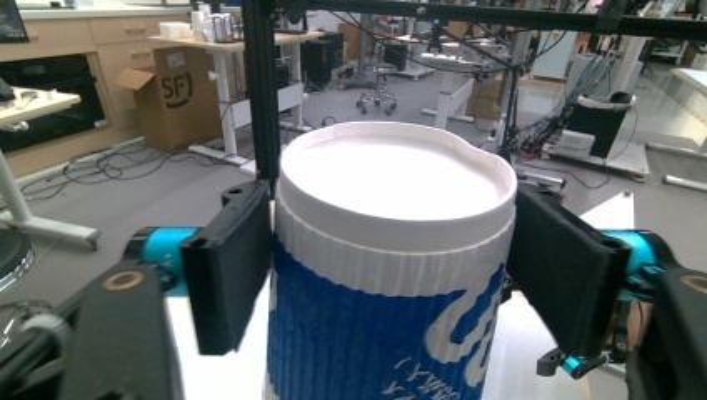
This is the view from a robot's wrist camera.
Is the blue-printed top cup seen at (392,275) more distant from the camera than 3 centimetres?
Yes
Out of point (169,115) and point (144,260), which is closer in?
Point (144,260)
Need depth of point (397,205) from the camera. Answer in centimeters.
7.7 centimetres
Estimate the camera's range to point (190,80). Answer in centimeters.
235.5 centimetres
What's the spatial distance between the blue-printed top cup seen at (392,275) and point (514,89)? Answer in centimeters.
180.1 centimetres
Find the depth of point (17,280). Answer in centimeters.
88.3 centimetres
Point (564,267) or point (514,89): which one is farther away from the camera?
Point (514,89)
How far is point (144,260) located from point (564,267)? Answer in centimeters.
9.0 centimetres
